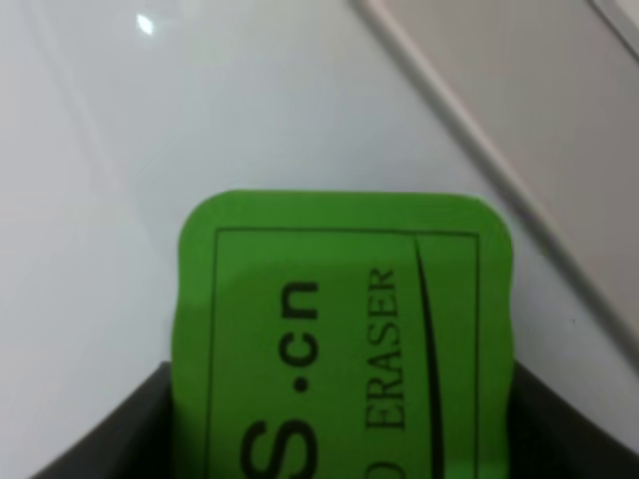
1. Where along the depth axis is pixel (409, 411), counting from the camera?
around 9.6 cm
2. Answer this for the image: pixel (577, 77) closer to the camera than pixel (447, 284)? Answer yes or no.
no
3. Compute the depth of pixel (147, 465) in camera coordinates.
around 8.7 cm
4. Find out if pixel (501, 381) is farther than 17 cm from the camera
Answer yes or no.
no
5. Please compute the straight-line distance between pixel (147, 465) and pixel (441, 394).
around 4.5 cm
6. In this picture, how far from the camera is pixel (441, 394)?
around 9.6 cm
